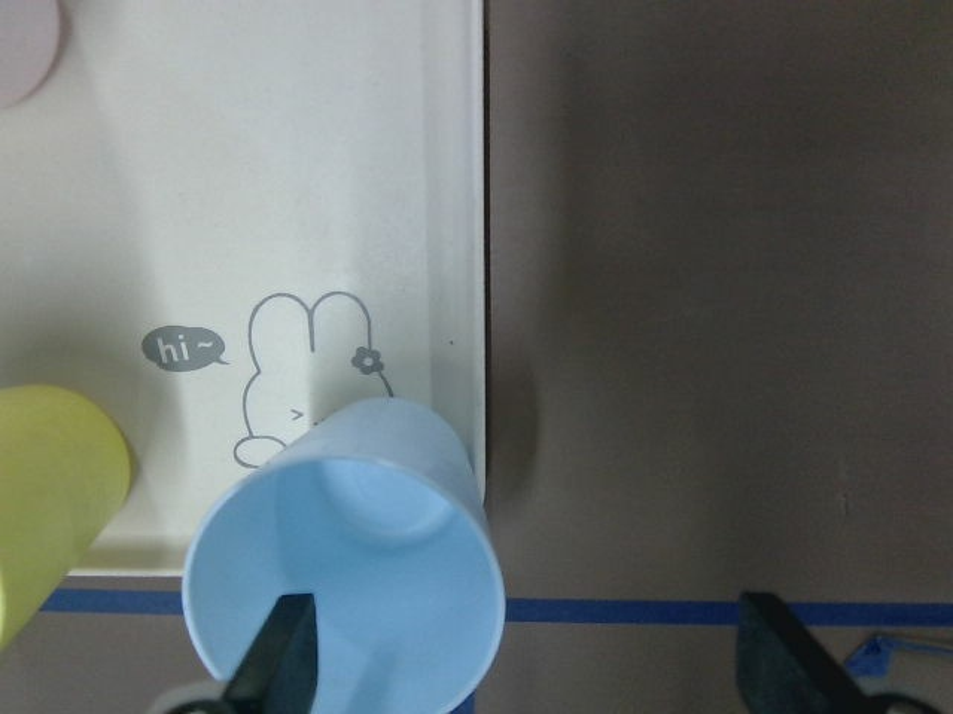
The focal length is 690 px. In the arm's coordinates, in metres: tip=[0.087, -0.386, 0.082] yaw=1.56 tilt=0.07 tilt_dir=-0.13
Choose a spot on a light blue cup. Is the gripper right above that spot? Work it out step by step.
Light blue cup: at (365, 519)
Spot straight below the gripper: (518, 474)
Offset right in the picture ≈ -0.055 m
Offset up in the picture ≈ -0.016 m
Picture right, in the arm's axes = (cos(yaw), sin(yaw)) = (cos(1.56), sin(1.56)) = (0.011, 1.000)
Picture up, in the arm's axes = (-sin(yaw), cos(yaw)) = (-1.000, 0.011)
Move = offset right × picture right + offset up × picture up = -0.055 × (0.011, 1.000) + (-0.016) × (-1.000, 0.011) = (0.015, -0.055) m
Target = tip + move = (0.087, -0.386) + (0.015, -0.055) = (0.102, -0.441) m
Length of the move = √(0.015² + (-0.055)²) = 0.057 m
Lined up (within 0.02 m)? 0.057 ≥ 0.02, so no
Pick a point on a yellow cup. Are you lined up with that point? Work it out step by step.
Yellow cup: at (64, 454)
Spot straight below the gripper: (518, 474)
Offset right in the picture ≈ -0.136 m
Offset up in the picture ≈ 0.024 m
Picture right, in the arm's axes = (cos(yaw), sin(yaw)) = (cos(1.56), sin(1.56)) = (0.011, 1.000)
Picture up, in the arm's axes = (-sin(yaw), cos(yaw)) = (-1.000, 0.011)
Move = offset right × picture right + offset up × picture up = -0.136 × (0.011, 1.000) + 0.024 × (-1.000, 0.011) = (-0.025, -0.136) m
Target = tip + move = (0.087, -0.386) + (-0.025, -0.136) = (0.062, -0.522) m
Length of the move = √((-0.025)² + (-0.136)²) = 0.138 m
Lined up (within 0.02 m)? 0.138 ≥ 0.02, so no
